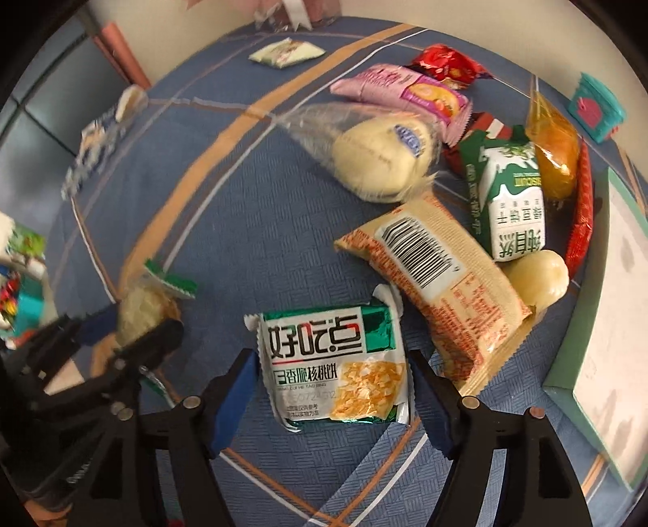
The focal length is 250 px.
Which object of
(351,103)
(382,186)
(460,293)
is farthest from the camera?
(351,103)

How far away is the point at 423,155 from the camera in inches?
3.87

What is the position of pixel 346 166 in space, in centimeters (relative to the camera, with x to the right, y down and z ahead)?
(0.9, -6.0, 11.5)

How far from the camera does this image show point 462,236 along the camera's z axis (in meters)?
0.095

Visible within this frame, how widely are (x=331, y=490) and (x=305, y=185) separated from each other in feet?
0.611

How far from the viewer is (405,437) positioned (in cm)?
10.8

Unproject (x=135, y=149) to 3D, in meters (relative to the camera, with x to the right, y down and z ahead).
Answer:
(-0.243, -0.172, 0.208)

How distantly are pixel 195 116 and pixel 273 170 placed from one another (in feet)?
0.522

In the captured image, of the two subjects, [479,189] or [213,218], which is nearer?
[479,189]

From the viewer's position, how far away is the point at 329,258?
5.42 inches

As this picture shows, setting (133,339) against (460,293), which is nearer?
(460,293)

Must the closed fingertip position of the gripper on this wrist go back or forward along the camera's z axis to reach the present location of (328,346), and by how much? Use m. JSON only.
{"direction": "back", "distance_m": 0.030}

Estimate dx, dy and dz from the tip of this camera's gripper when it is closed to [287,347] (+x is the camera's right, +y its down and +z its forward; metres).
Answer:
(-0.018, -0.011, -0.028)

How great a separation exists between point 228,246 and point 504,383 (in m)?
0.186

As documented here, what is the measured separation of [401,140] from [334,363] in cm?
9.8

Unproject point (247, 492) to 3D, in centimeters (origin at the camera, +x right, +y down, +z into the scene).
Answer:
(-5.0, 12.7, 10.7)

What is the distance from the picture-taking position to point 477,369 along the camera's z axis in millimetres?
84

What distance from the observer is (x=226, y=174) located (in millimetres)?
165

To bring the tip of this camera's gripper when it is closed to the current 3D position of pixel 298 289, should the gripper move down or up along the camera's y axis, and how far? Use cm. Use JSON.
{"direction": "up", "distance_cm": 3.5}

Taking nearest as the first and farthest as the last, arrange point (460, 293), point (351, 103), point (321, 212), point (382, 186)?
point (460, 293), point (382, 186), point (321, 212), point (351, 103)

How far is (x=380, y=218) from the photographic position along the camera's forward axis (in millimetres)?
110

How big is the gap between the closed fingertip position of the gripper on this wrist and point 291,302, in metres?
0.035

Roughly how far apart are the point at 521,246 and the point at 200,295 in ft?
0.629

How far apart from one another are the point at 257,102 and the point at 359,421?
26.5 cm

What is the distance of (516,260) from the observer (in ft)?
0.353

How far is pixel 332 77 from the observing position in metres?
0.185
